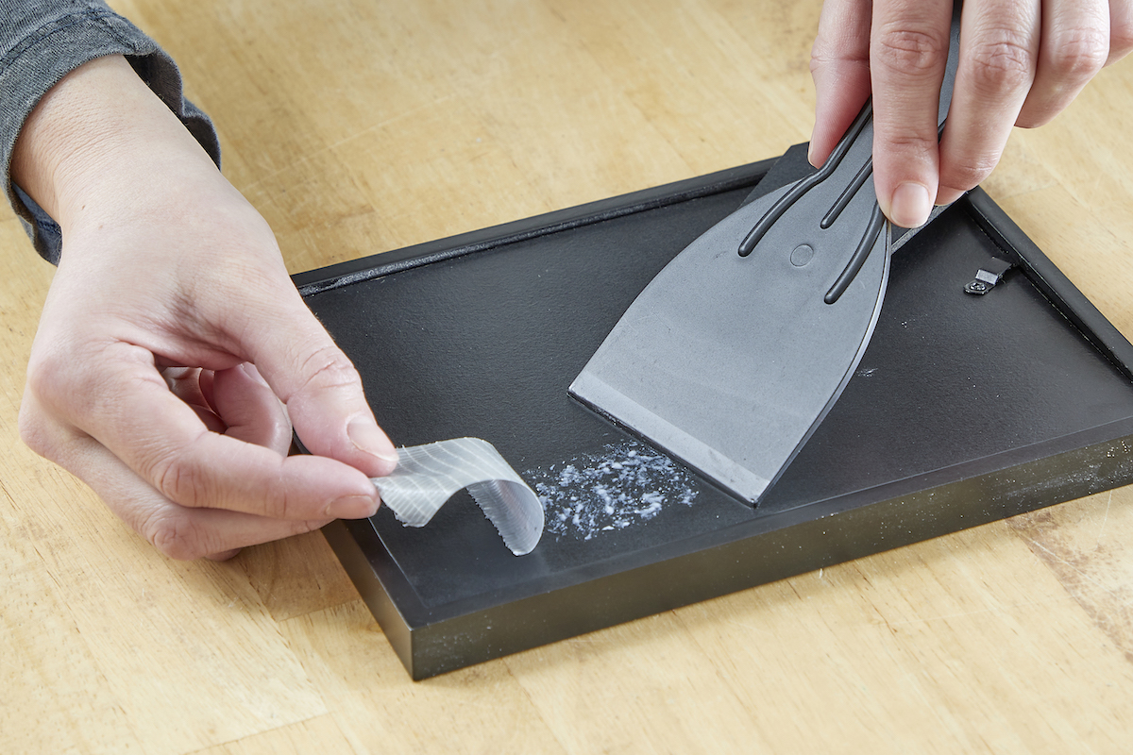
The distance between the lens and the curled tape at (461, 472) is 18.9 inches.
